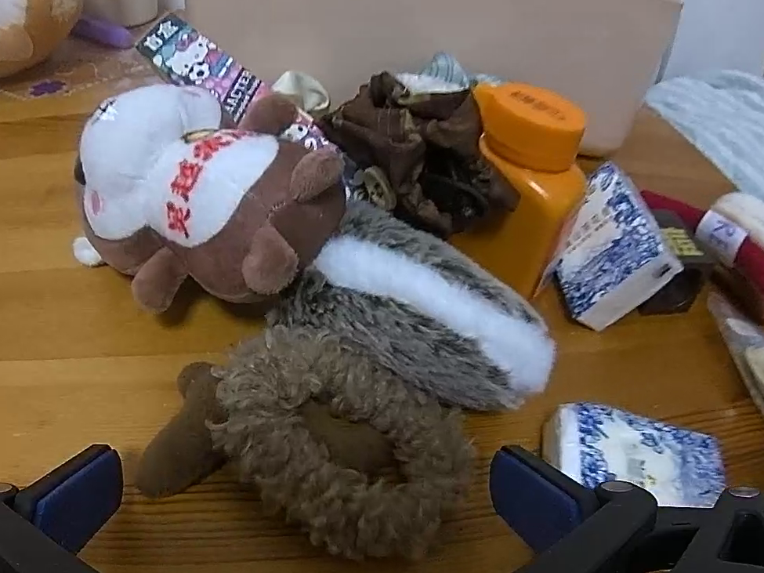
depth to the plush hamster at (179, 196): 17.2 cm.
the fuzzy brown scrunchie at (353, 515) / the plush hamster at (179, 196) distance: 10.4 cm.
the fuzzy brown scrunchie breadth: 7.1 cm.
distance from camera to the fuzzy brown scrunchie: 14.0 cm.
